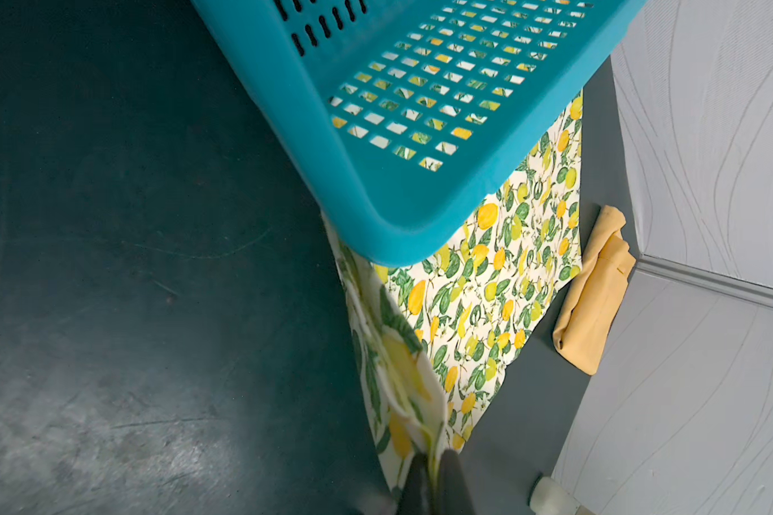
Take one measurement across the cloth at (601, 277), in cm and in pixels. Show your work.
True size ≈ 21.5 cm
Edge pixels: (571, 362), (623, 216)
Size in the image = √((623 - 571)² + (362 - 216)²) = 155 px
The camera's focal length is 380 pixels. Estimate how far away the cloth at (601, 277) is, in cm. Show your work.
Depth = focal length · true size / size in the image = 380 · 21.5 / 155 = 52.7 cm
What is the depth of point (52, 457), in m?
0.154
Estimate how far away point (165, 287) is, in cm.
16.9
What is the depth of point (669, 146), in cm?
55.1
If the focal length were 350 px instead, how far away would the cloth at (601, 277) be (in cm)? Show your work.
Depth = focal length · true size / size in the image = 350 · 21.5 / 155 = 48.5 cm
